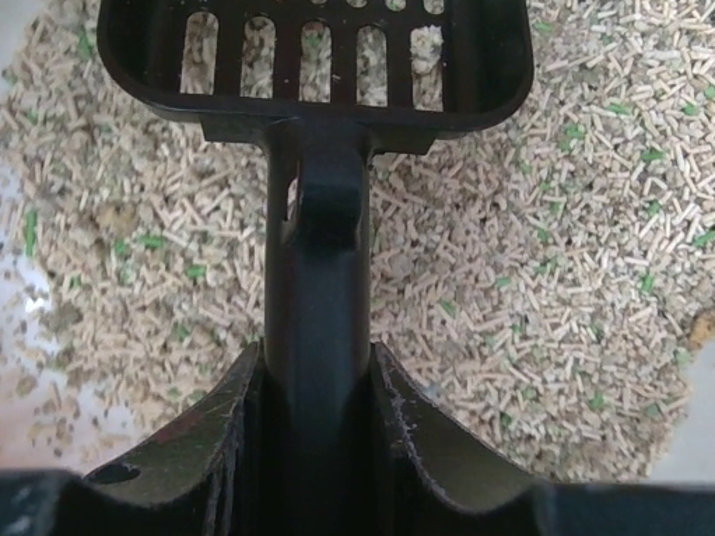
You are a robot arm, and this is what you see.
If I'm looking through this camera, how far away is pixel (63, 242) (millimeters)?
177 millimeters.
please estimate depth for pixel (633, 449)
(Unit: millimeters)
201 millimeters.
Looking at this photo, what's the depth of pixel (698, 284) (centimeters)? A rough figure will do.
20 centimeters.
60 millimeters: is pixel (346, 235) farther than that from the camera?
Yes.
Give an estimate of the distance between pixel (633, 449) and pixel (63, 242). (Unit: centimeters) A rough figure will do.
19 centimeters.
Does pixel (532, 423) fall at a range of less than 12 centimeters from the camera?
No.
